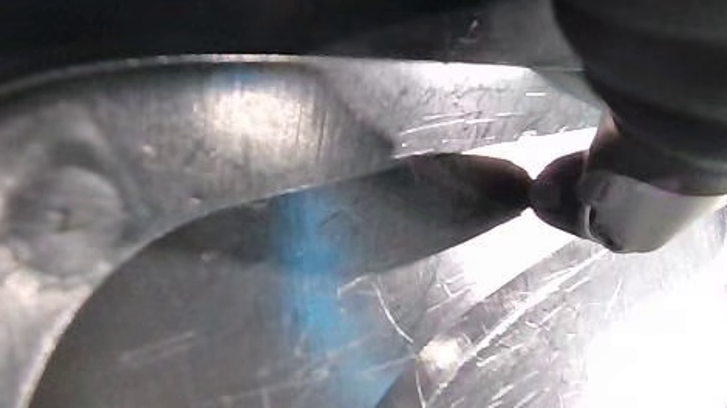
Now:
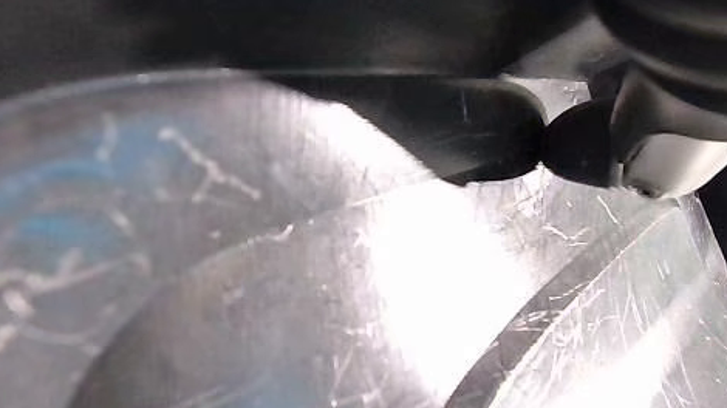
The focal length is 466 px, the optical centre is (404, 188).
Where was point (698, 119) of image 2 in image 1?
on the gripper
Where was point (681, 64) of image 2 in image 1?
on the gripper
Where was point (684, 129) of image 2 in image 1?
on the gripper
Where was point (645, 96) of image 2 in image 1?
on the gripper
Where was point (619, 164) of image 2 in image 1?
on the gripper
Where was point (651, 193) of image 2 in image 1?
on the gripper
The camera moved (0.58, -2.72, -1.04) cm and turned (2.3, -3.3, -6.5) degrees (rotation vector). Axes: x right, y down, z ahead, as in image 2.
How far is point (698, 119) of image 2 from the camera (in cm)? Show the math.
Same point in image 1: it moves with the camera, so can't triangulate
Depth by eye ≈ 7.3 cm
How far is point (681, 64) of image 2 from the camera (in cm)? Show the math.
Same point in image 1: it moves with the camera, so can't triangulate
Depth by eye ≈ 6.4 cm
